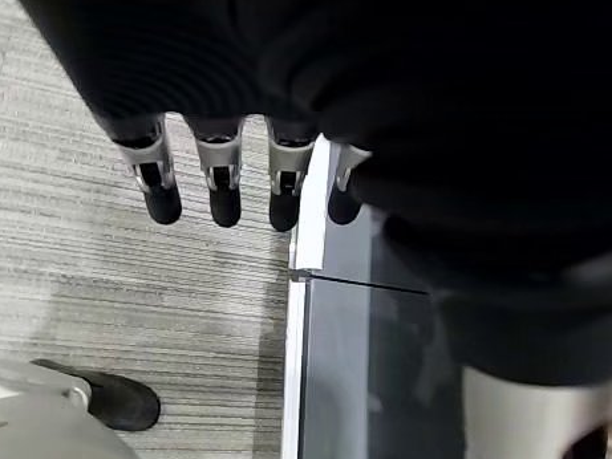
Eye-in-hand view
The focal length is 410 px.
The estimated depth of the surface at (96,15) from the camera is 6.5 cm.
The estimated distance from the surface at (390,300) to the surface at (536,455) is 52.0 cm.
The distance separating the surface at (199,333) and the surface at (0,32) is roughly 54.4 cm.
